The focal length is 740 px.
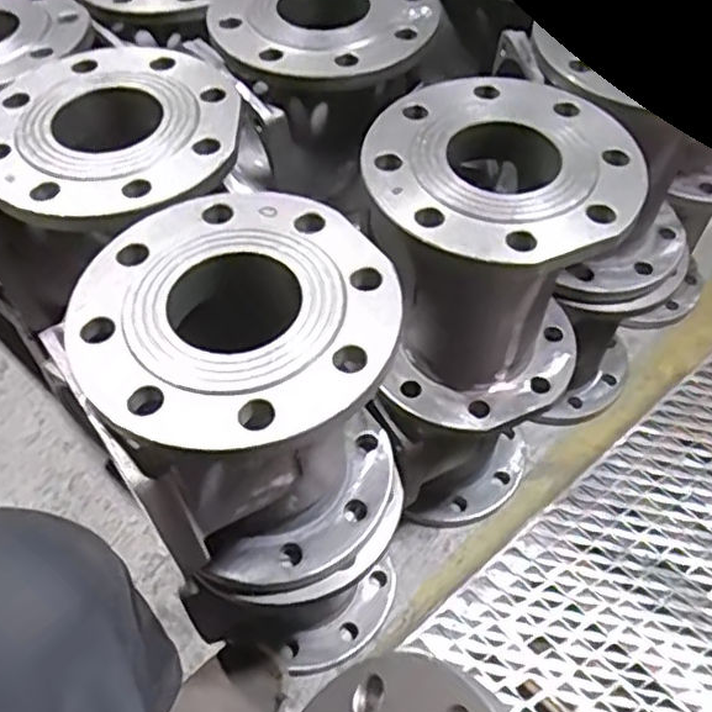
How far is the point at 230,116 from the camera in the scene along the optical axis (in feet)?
1.768

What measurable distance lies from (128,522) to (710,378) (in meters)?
0.634

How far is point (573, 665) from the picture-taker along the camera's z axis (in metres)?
0.554

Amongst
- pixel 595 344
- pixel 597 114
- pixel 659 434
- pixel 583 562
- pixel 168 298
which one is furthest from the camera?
pixel 595 344

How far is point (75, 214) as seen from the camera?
48.9 cm

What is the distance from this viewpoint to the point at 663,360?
0.963 m

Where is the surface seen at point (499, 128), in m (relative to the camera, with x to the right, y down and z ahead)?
(0.103, -0.163, 0.530)

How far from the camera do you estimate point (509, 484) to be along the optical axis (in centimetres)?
83.9

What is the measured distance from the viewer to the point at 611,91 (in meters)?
0.567

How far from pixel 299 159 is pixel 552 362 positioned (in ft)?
0.930

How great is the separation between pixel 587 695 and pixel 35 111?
0.592 meters

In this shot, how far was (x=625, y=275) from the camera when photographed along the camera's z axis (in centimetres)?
72.0

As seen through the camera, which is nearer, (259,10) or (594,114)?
(594,114)

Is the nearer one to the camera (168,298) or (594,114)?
(168,298)

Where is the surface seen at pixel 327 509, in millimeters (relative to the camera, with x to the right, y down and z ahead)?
(-22, 120, 573)

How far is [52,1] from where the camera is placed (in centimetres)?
66.8

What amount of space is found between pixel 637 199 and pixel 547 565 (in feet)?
0.976

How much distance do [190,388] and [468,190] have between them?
22.7 centimetres

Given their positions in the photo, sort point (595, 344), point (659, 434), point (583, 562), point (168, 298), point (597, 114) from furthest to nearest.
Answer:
point (595, 344), point (659, 434), point (583, 562), point (597, 114), point (168, 298)

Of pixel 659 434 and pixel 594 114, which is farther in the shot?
pixel 659 434

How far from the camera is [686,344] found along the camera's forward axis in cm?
97.4

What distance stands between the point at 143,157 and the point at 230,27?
0.566ft

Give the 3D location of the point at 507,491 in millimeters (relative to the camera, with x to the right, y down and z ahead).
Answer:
(173, 155, 836)
